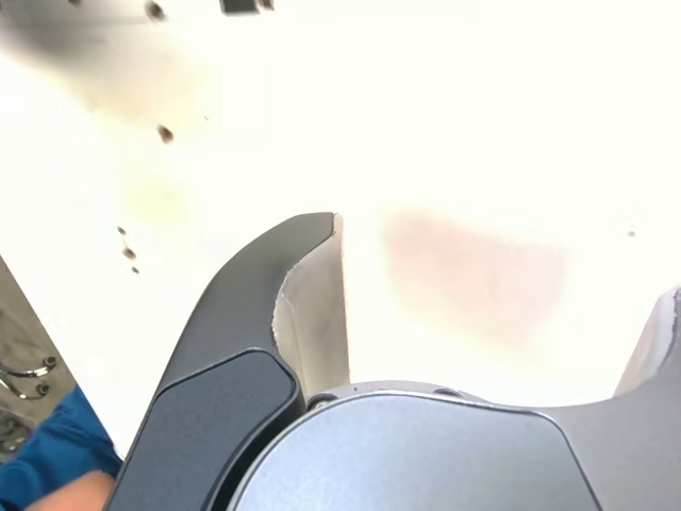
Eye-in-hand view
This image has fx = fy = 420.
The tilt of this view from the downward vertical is 37°.
